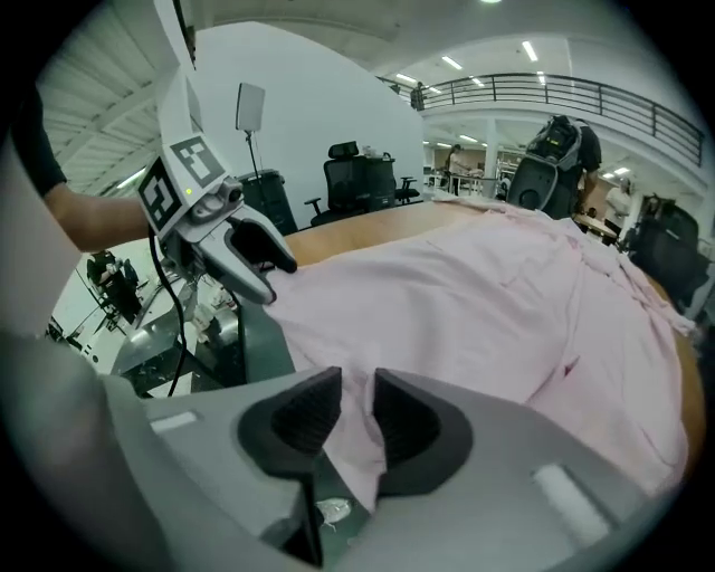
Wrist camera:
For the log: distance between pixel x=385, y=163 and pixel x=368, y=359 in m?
2.6 m.
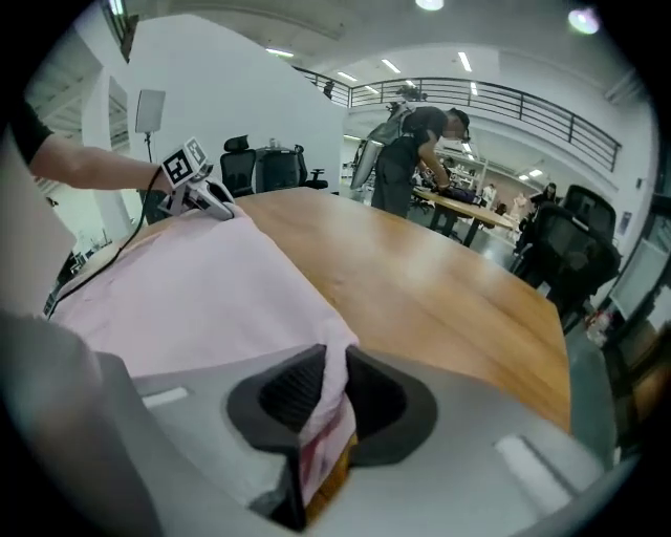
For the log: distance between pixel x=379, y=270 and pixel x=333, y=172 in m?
4.1 m.
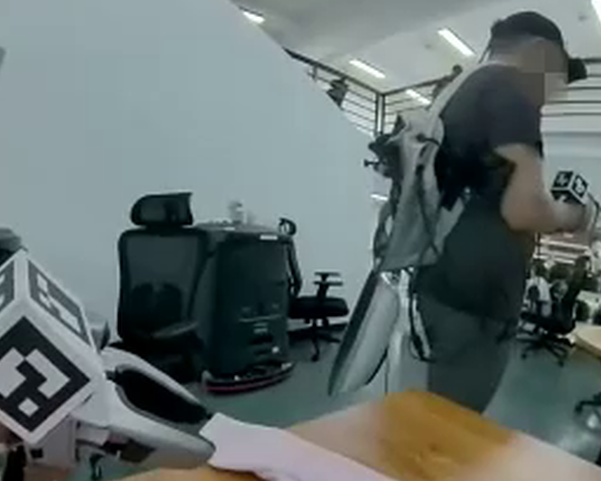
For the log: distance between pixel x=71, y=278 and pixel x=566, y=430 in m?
3.4 m.
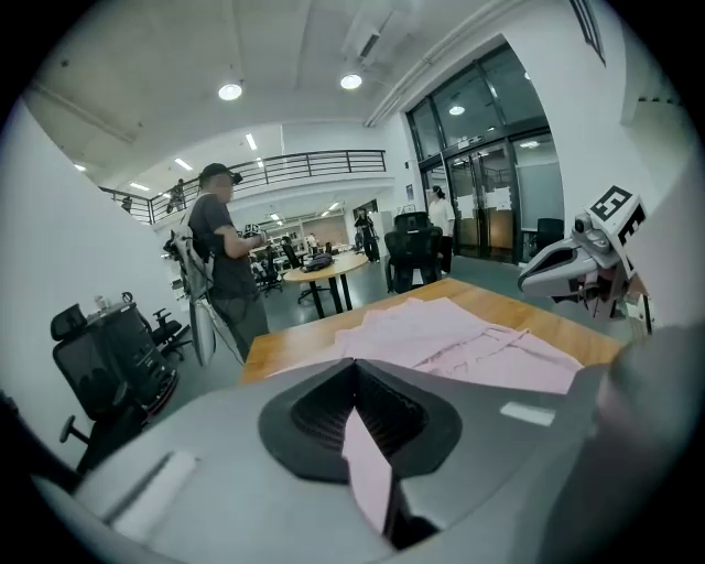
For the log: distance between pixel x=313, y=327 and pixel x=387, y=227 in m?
5.9 m.
